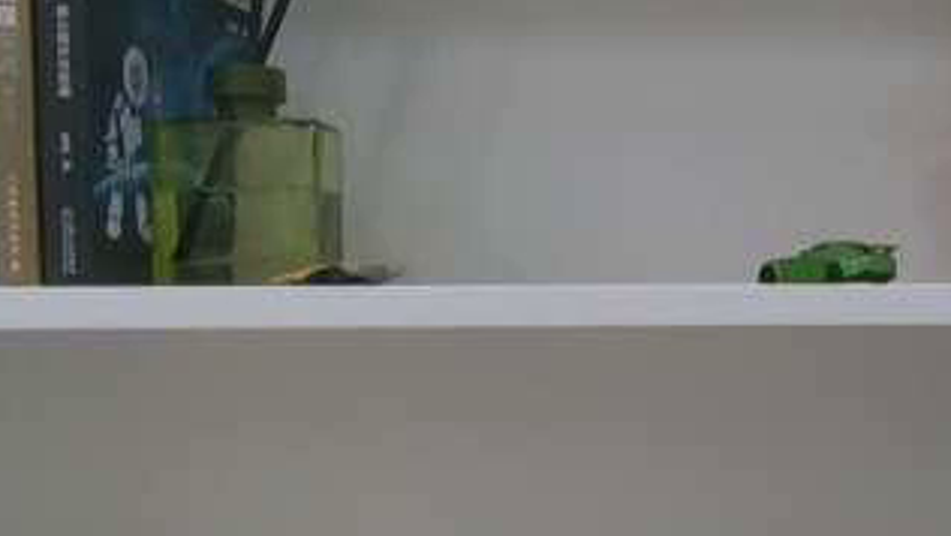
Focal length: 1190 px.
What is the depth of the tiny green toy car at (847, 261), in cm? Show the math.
Physical size: about 6.8 cm
Endpoints: (771, 261), (895, 261)
Size in the image = 895 - 771 = 124 px
Distance = focal length * physical size / size in the image = 1190 * 6.8 / 124 = 65.3 cm
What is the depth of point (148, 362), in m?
0.749
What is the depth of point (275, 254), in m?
0.619
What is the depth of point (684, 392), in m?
0.774
